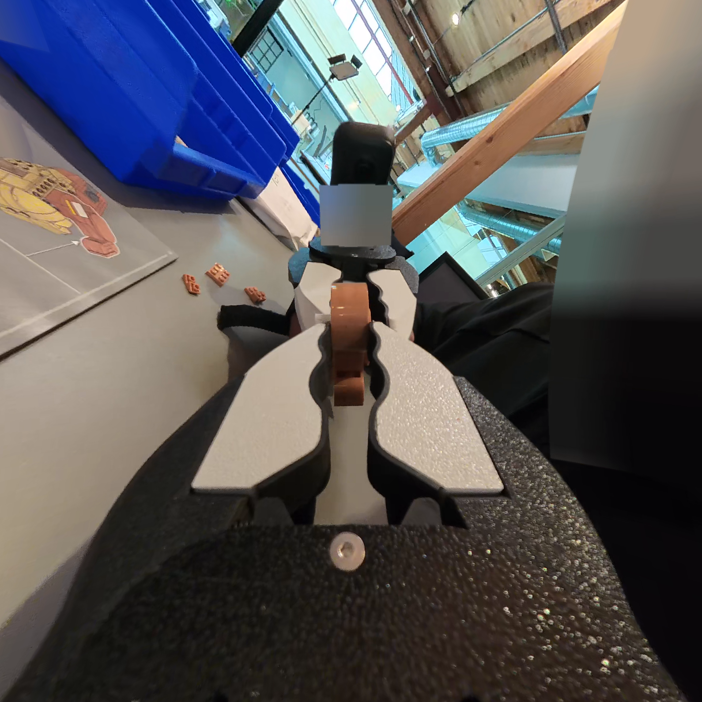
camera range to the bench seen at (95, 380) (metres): 0.128
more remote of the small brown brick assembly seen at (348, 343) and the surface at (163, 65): surface at (163, 65)
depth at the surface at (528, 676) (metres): 0.038
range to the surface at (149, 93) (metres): 0.196
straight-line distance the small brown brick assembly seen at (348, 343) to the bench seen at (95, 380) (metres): 0.112
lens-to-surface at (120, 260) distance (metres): 0.178
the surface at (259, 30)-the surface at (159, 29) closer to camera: surface at (159, 29)
